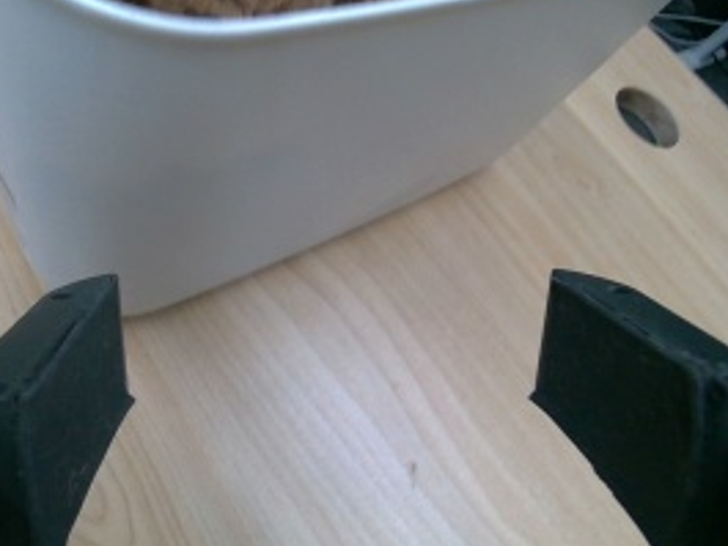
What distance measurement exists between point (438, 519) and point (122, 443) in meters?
0.12

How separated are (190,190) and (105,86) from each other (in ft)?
0.14

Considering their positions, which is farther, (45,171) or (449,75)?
(449,75)

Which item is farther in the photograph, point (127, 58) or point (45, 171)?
point (45, 171)

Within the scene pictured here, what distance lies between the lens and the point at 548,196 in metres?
0.34

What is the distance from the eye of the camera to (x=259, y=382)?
0.23m

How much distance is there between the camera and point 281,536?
8.12 inches

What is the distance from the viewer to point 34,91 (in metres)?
0.10

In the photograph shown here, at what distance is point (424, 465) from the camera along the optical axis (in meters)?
0.24

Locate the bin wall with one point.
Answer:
[254,113]

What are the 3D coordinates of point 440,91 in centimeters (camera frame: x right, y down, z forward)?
(2.0, -5.0, 16.7)

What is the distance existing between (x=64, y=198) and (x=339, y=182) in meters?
0.09

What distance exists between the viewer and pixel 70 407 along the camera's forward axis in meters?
0.07

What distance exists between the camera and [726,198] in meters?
0.41

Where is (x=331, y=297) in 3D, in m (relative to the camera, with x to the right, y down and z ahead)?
(-0.015, 0.010, 0.256)

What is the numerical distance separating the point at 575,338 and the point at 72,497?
7.4 centimetres

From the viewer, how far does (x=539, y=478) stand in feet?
0.86

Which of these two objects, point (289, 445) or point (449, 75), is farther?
point (289, 445)
